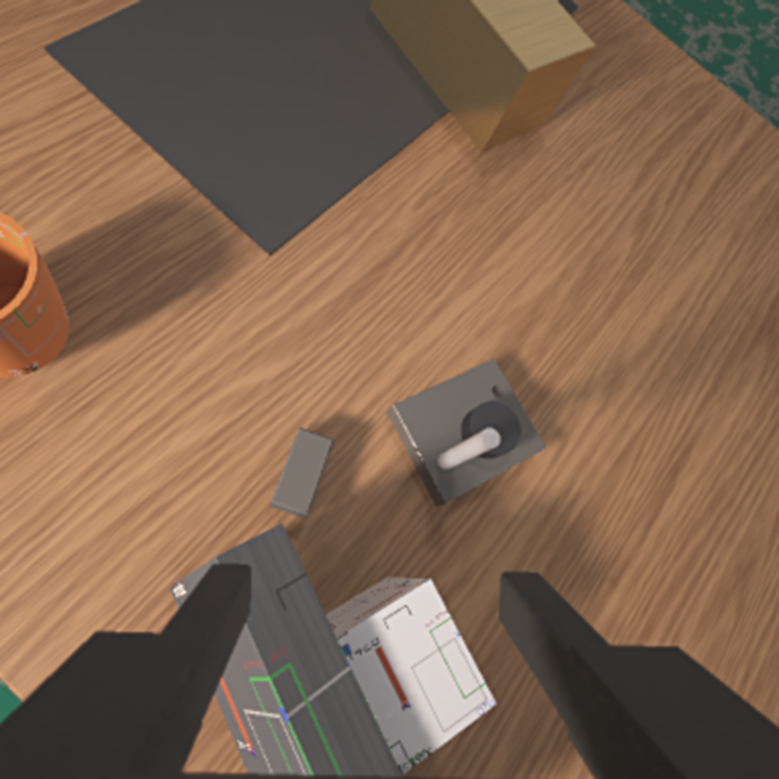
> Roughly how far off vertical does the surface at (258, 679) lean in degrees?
20 deg.
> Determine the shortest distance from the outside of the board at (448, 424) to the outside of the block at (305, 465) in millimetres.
47 millimetres.
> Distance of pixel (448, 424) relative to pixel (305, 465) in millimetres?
99 millimetres.
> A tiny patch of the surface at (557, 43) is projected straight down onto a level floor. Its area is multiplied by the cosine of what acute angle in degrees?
0 deg.
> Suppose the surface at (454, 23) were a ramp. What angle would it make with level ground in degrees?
90 deg.
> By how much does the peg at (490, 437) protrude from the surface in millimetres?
64 millimetres.
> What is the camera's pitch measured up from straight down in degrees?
25 deg.
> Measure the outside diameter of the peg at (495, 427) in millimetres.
35 millimetres.
